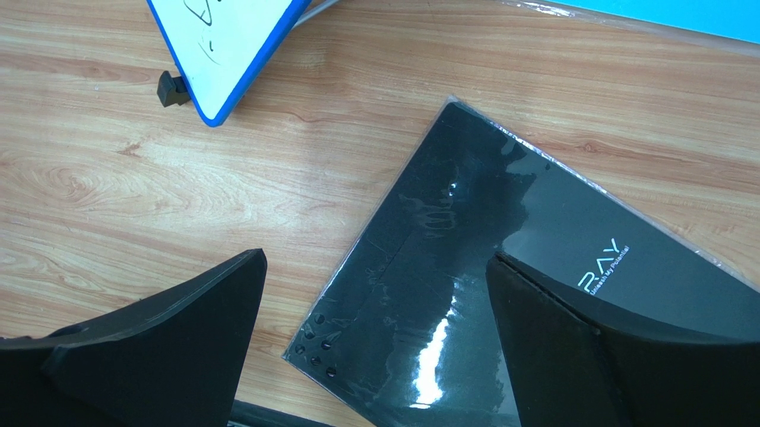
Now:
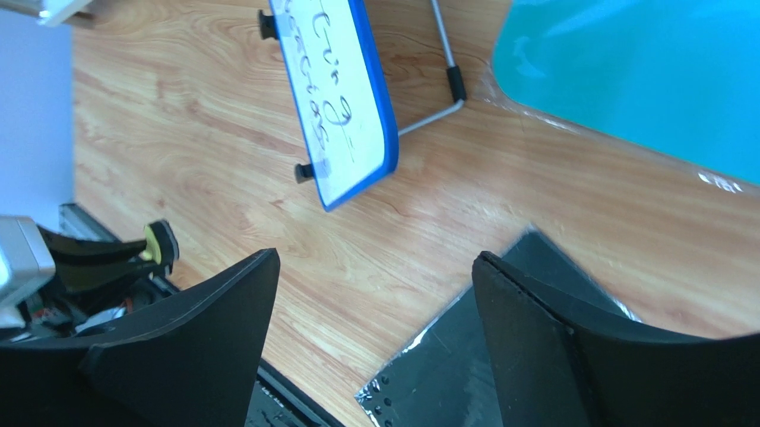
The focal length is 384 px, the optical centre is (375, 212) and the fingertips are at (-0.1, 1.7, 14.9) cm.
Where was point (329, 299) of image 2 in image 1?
[225, 253]
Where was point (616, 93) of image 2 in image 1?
out of view
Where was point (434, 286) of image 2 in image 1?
[358, 193]
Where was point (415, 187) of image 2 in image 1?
[319, 86]
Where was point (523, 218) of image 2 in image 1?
[441, 92]
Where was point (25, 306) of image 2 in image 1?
out of view
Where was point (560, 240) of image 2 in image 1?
[479, 105]
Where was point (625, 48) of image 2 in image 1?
out of view
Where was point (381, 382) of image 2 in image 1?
[314, 323]
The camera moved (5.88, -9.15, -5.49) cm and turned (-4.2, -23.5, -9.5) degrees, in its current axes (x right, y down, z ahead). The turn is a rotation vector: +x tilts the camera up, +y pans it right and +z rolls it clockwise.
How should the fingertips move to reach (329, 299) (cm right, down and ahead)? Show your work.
In image 1: (225, 253)
Lens distortion: small
Without the rotation = (225, 253) rotated by (4.2, 23.5, 9.5) degrees = (387, 212)
Disparity in y = 212 - 299 = -87 px
Pixels from centre = 212 - 212 = 0 px
Depth = (focal length × move down - pixels from centre × move ahead) / disparity = (384 × (-9.15) - 0 × (-5.49)) / (-87) = (-3513.6 - 0) / (-87) = -3513.6 / (-87) = 40.4 cm
Right of the camera = (x - centre x) × depth / focal length = (329 - 375) × 40.4 / 384 = -4.8 cm
Down from the camera = (y - centre y) × depth / focal length = (299 - 212) × 40.4 / 384 = 9.2 cm
Offset = (right, down, depth) - fingertips = (-4.8, 9.2, 40.4) - (-0.1, 1.7, 14.9) = (-4.7, 7.5, 25.5) cm
Is that point where the fingertips would close? no
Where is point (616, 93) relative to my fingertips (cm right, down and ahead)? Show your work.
In image 1: out of view, so can't triangulate
Depth by eye ≈ 23.6 cm
Right of the camera ≈ 15.0 cm
Down from the camera ≈ -7.4 cm
Offset = (right, down, depth) - fingertips = (15.0, -7.4, 23.6) - (-0.1, 1.7, 14.9) = (15.1, -9.1, 8.7) cm
Is that point where the fingertips would close? no
